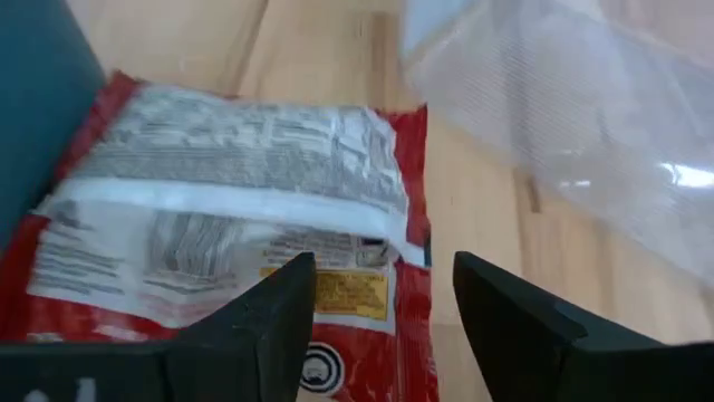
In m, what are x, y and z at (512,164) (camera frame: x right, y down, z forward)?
(0.075, -0.018, 0.171)

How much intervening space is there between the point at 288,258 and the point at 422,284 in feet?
0.149

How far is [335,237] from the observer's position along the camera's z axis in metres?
0.111

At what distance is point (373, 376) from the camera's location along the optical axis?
0.106 metres

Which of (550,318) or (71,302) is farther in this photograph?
(71,302)

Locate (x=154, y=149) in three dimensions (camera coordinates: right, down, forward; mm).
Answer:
(-72, -19, 128)

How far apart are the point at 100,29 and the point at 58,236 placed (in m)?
0.153

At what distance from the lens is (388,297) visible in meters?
0.112

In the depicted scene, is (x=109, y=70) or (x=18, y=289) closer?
(x=18, y=289)

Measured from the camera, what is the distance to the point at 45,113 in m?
0.129

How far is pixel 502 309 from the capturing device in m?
0.079

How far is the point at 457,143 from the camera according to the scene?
0.177 metres

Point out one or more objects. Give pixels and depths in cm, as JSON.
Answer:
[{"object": "packet", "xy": [223, 223], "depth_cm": 11.3}]

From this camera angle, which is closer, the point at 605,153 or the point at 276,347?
the point at 276,347

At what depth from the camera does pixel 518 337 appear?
7.3 centimetres

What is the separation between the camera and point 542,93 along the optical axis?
7.59 inches

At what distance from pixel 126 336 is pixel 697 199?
23.8 cm

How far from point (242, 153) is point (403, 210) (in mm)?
59
